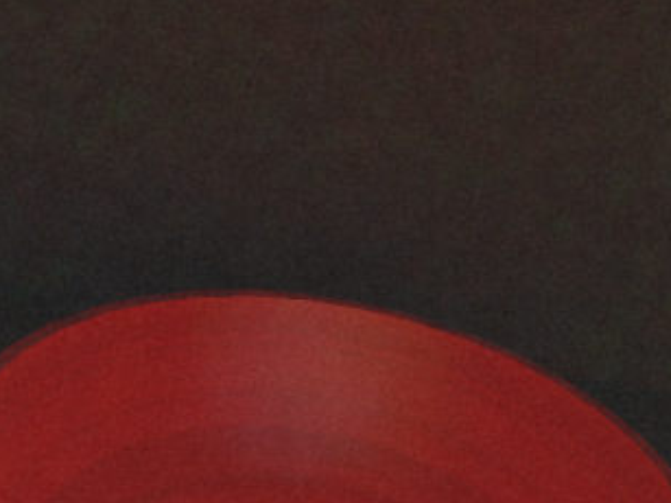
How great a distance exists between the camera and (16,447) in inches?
11.86

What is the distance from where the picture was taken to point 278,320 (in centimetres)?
34.5

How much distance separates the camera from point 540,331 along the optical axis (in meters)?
0.422

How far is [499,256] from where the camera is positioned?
412 mm
